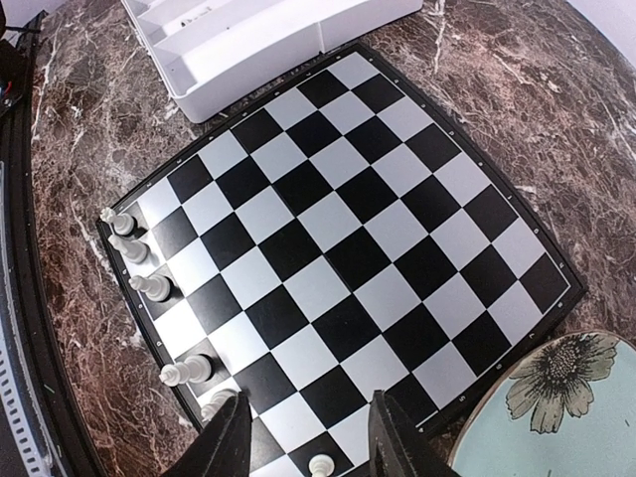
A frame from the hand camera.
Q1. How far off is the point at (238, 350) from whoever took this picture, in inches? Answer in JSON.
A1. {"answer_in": 8.3}

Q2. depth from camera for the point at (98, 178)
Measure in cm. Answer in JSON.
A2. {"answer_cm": 28.5}

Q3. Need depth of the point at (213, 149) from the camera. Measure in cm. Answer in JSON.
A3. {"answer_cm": 25.5}

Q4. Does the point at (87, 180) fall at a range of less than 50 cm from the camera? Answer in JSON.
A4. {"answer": true}

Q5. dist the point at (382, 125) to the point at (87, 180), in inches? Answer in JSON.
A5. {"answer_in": 11.0}

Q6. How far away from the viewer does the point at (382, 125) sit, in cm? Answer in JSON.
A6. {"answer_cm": 24.1}

